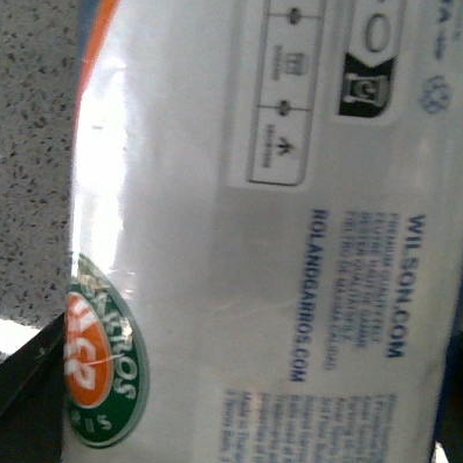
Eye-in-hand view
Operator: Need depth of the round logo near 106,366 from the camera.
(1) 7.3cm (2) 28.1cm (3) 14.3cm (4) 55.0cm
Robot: (1) 7.3cm
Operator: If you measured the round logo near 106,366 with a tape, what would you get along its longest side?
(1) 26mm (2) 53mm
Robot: (1) 26mm
